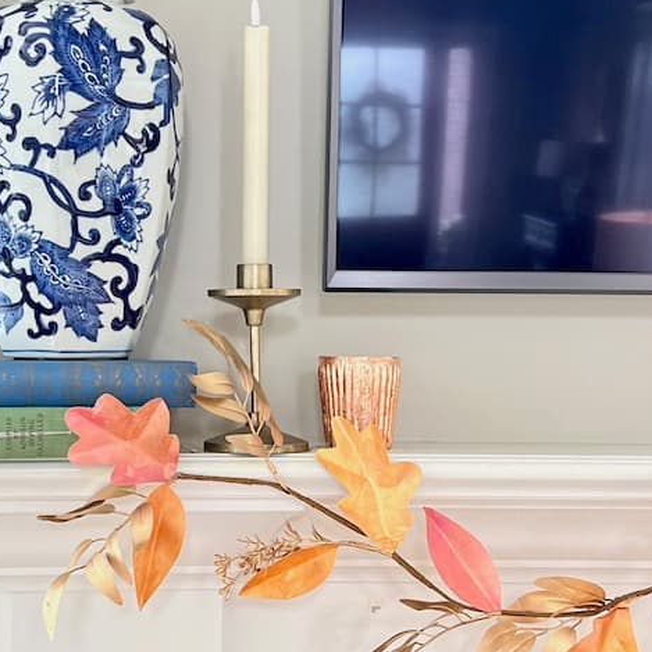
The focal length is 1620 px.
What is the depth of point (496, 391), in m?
1.555
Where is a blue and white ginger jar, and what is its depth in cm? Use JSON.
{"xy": [70, 149], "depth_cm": 135.5}
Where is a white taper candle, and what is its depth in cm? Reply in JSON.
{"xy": [256, 142], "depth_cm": 137.1}
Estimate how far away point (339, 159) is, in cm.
150.2
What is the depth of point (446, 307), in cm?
155.3
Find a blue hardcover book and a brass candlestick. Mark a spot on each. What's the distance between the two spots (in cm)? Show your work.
Blue hardcover book: pixel (60, 381), depth ~ 133.5 cm
Brass candlestick: pixel (253, 313), depth ~ 139.6 cm
Offset in the image plane ~ 17.0 cm
Depth offset = 139.6 - 133.5 = 6.1 cm
Straight-line distance = sqrt(offset in the image plane**2 + depth offset**2) = sqrt(17.0**2 + 6.1**2) = 18.1 cm
